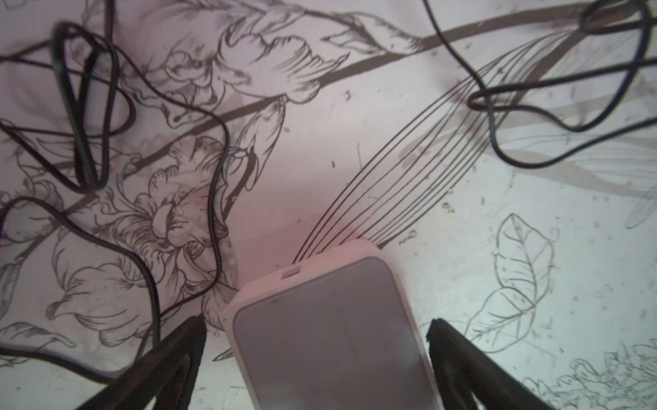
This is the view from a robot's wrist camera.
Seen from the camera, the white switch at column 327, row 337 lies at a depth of 8.9 centimeters.
